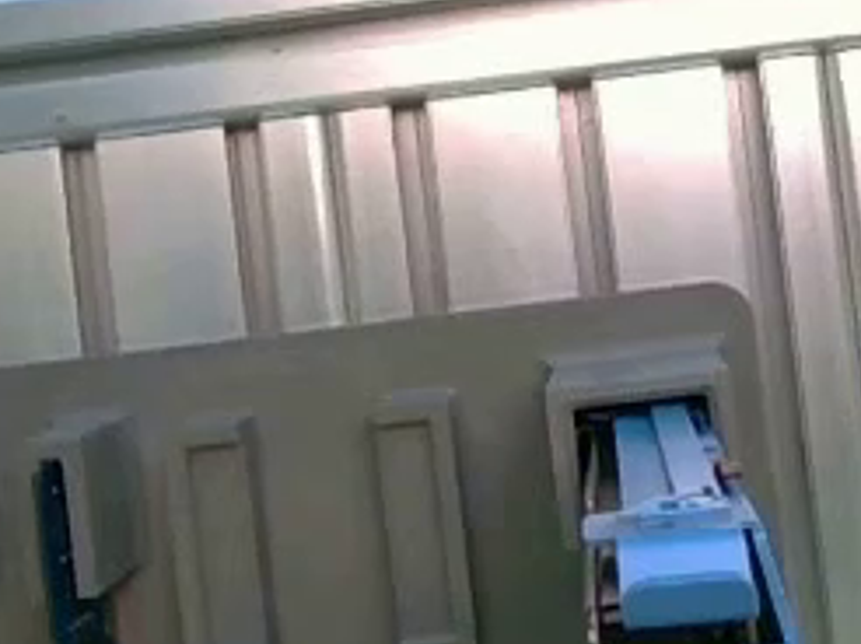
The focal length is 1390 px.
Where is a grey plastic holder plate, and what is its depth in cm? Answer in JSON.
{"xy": [330, 523], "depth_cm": 31.6}
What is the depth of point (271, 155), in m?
0.33
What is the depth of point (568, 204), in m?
0.33
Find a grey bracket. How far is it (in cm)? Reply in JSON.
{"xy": [215, 505], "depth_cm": 31.0}
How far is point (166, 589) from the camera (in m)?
0.32
